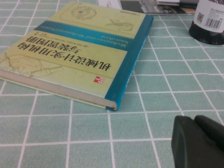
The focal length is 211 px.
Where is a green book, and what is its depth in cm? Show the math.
Position in the image: (87, 48)
Opposite edges: (27, 34), (134, 64)
Size in pixels = √((134 − 27)² + (64 − 34)²) = 111 px
True size ≈ 20.2 cm
Distance = focal length × true size / size in pixels = 211 × 20.2 / 111 = 38.4 cm
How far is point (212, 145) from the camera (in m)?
0.08
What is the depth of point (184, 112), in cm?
29.9
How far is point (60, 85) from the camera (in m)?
0.30
